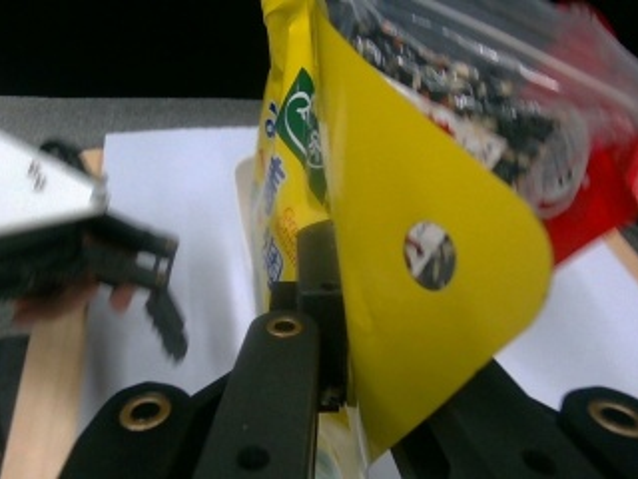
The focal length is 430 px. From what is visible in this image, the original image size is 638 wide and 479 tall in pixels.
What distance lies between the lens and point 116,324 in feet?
1.090

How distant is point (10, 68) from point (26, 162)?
4.399 ft

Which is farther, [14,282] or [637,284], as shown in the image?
[637,284]

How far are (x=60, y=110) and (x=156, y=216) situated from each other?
1340 mm

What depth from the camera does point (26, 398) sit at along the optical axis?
30.5 cm

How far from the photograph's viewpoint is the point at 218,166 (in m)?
0.459

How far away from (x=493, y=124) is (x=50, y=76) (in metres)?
1.377

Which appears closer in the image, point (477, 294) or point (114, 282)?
point (477, 294)

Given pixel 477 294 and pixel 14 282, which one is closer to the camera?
pixel 477 294

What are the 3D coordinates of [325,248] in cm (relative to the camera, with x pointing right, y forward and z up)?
(0.1, 9.1, -0.2)

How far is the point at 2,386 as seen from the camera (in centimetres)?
33.2

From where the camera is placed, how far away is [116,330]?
1.079 feet

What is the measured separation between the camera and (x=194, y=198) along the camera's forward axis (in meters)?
0.426

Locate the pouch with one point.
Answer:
[407, 290]

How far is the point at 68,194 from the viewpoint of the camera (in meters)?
0.177

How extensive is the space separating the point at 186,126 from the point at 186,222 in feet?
3.883

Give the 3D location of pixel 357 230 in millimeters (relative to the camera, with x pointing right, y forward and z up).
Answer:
(6, 65, 1)

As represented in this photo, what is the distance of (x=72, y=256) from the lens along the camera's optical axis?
0.720 ft
